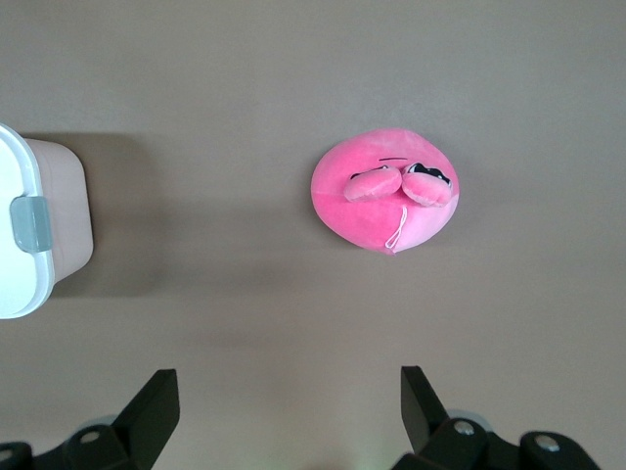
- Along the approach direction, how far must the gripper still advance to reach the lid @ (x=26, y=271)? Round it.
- 28 centimetres
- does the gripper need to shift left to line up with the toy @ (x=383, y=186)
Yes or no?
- no
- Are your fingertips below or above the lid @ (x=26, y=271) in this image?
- below
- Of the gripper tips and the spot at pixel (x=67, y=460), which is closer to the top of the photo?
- the gripper tips
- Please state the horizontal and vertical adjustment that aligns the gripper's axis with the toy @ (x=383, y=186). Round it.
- right 8 centimetres, up 8 centimetres
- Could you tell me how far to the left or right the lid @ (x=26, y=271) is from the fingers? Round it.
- left 32 centimetres
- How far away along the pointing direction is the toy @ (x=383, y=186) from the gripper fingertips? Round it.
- 23 centimetres
